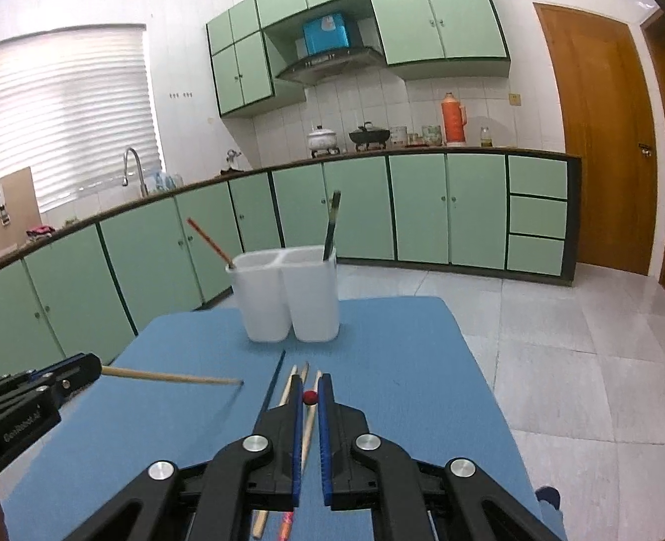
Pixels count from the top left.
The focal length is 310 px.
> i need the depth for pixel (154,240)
1.471 meters
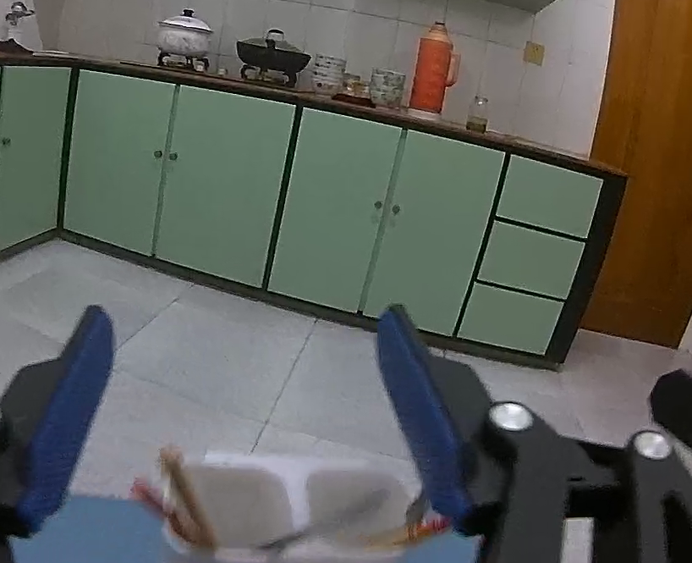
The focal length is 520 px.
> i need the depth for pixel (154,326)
1.627 meters
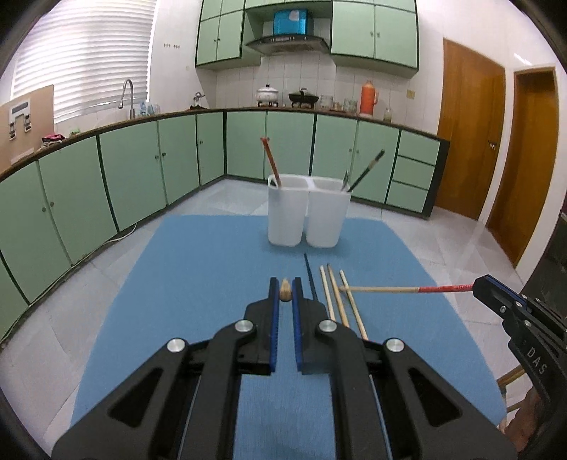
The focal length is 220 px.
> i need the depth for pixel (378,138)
1.589 meters
